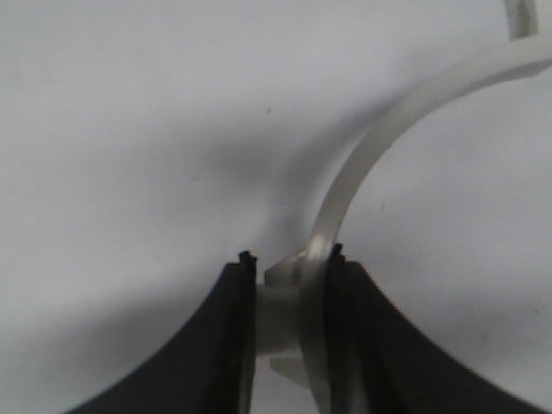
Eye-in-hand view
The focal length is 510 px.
- point <168, 41> depth value: 17.6 centimeters
- farther from camera (the clamp at <404, 125> vs point <44, 214>): Point <44, 214>
- front-most of point <372, 337>, point <162, 242>: Point <372, 337>
